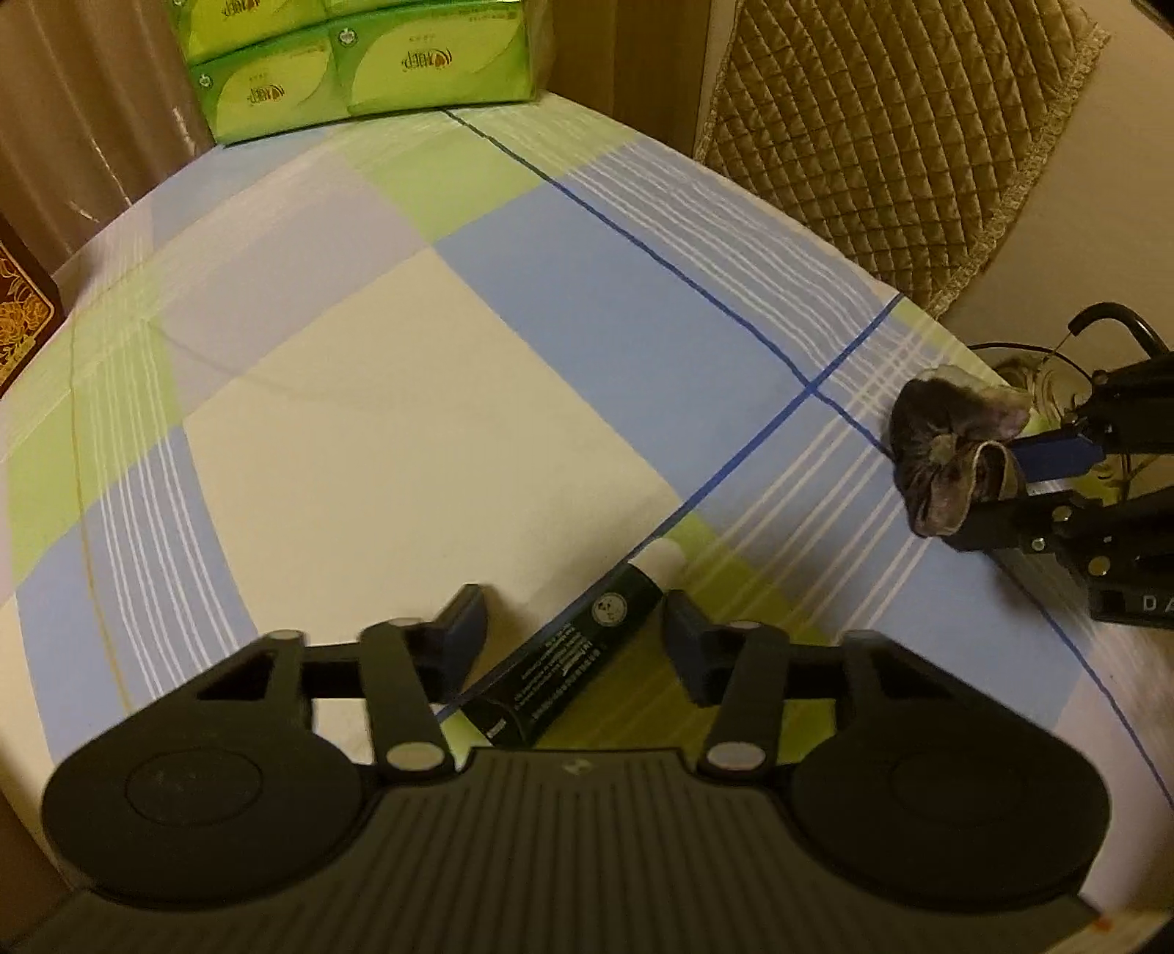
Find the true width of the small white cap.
1.5 cm
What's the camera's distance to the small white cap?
17.1 cm
